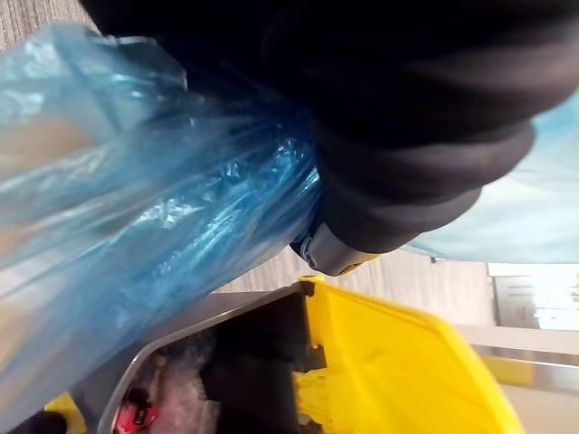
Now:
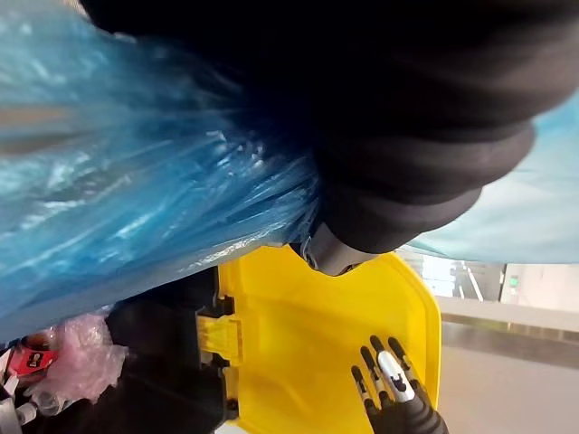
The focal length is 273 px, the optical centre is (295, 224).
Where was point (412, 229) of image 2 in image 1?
on the gripper
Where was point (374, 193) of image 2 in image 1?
on the gripper
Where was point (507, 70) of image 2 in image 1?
on the gripper
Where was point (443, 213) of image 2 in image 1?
on the gripper
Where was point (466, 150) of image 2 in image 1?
on the gripper
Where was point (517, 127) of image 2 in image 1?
on the gripper
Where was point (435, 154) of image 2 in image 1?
on the gripper
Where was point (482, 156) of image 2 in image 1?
on the gripper
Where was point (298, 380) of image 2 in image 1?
out of view
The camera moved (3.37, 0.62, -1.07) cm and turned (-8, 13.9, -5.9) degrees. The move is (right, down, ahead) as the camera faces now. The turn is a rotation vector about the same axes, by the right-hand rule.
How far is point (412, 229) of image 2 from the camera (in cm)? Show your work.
In image 1: it moves with the camera, so can't triangulate
Depth by eye ≈ 10.1 cm
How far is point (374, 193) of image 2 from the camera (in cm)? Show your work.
In image 1: it moves with the camera, so can't triangulate
Depth by eye ≈ 9.4 cm
